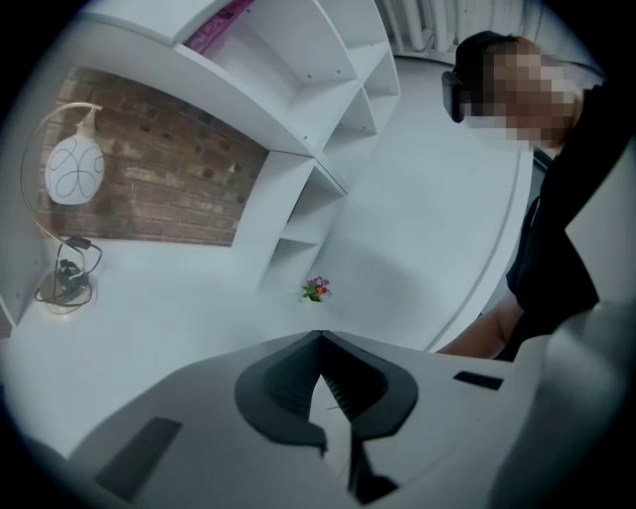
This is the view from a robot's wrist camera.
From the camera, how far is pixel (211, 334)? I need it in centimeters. 30.0
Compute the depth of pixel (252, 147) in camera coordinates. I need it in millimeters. 515
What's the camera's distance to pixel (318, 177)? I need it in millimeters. 540
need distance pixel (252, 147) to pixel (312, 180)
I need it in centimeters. 29.3
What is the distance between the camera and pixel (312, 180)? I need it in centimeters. 63.3
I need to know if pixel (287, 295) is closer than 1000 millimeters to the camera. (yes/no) yes
